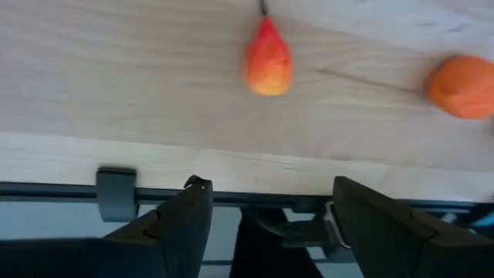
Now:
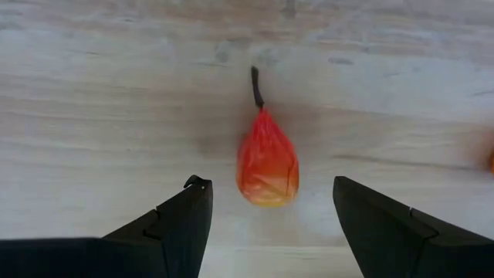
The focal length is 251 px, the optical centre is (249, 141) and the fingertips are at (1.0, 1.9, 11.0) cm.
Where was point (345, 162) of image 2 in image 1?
[324, 76]
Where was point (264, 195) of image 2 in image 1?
[265, 85]
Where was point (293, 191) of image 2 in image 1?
[287, 85]
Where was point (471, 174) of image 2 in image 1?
[414, 97]
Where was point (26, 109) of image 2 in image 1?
out of view
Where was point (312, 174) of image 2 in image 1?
[298, 85]
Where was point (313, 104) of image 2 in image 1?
[303, 20]
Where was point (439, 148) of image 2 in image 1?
[393, 71]
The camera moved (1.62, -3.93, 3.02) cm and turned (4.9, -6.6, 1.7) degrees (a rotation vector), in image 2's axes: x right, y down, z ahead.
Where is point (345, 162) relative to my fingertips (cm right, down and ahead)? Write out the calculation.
Same point in image 1: (324, 76)
Lens distortion: small
Without the rotation = (324, 76) rotated by (-4.9, 6.6, -1.7) degrees = (353, 94)
Parallax in y = 94 - 162 = -68 px
Pixels from centre = 94 - 141 = -47 px
Depth = (focal length · move down - pixels from centre · move ahead) / parallax = (251 · (-3.93) - (-47) · 3.02) / (-68) = (-986.43 - (-141.94)) / (-68) = -844.49 / (-68) = 12.4 cm
Right of the camera = (x - centre x) · depth / focal length = (345 - 249) · 12.4 / 251 = 4.7 cm
Down from the camera = (y - centre y) · depth / focal length = (162 - 141) · 12.4 / 251 = 1.0 cm
Offset = (right, down, depth) - fingertips = (4.7, 1.0, 12.4) - (1.0, 1.9, 11.0) = (3.7, -0.9, 1.4) cm
If I closed now, would that point be between the fingertips? no
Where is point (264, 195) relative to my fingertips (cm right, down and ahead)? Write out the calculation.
Same point in image 1: (265, 85)
Lens distortion: small
Without the rotation = (265, 85) rotated by (-4.9, 6.6, -1.7) degrees = (293, 106)
Parallax in y = 106 - 195 = -89 px
Pixels from centre = 106 - 141 = -35 px
Depth = (focal length · move down - pixels from centre · move ahead) / parallax = (251 · (-3.93) - (-35) · 3.02) / (-89) = (-986.43 - (-105.7)) / (-89) = -880.73 / (-89) = 9.9 cm
Right of the camera = (x - centre x) · depth / focal length = (264 - 249) · 9.9 / 251 = 0.6 cm
Down from the camera = (y - centre y) · depth / focal length = (195 - 141) · 9.9 / 251 = 2.1 cm
Offset = (right, down, depth) - fingertips = (0.6, 2.1, 9.9) - (1.0, 1.9, 11.0) = (-0.4, 0.2, -1.1) cm
If I closed now, would that point be between the fingertips? yes
